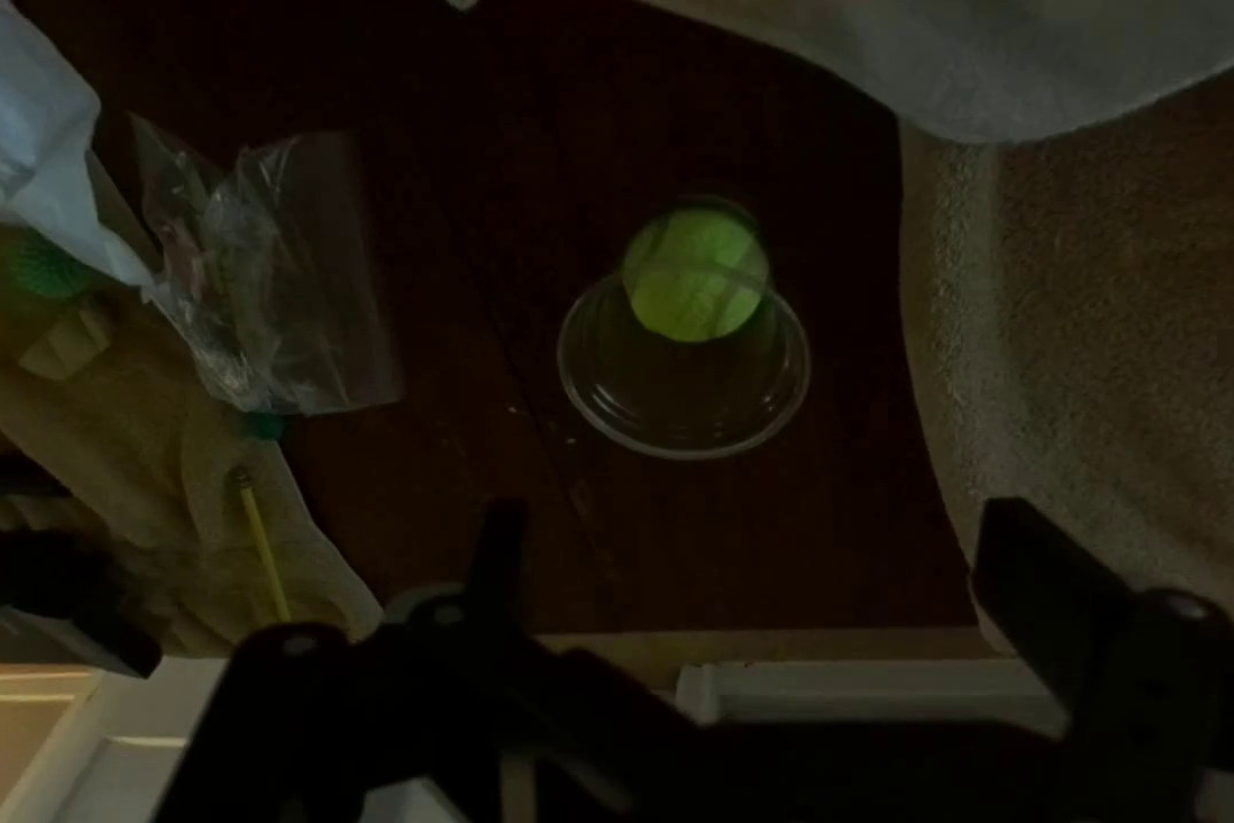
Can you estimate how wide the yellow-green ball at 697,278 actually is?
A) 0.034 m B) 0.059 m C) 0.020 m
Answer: B)
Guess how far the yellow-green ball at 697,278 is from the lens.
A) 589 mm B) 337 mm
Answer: B)
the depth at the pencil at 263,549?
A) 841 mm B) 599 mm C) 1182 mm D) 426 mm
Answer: B)
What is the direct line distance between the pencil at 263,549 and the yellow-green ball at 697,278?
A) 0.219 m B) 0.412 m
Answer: B)
